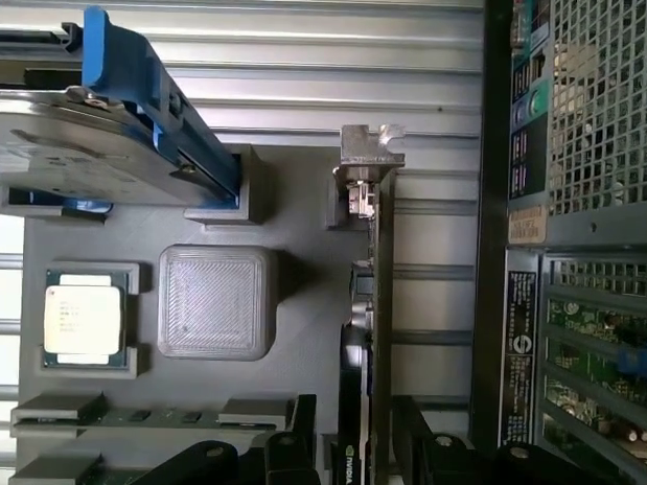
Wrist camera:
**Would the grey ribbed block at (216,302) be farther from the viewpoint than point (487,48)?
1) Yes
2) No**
2

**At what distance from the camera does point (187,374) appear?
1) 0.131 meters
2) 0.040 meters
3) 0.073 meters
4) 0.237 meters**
4

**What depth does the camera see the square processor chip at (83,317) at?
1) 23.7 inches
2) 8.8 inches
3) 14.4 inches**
2

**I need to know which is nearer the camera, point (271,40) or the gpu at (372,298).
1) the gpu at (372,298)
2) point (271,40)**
1

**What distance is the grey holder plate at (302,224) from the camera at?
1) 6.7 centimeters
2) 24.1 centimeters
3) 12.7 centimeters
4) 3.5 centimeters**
2

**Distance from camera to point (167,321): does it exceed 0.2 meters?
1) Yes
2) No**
2

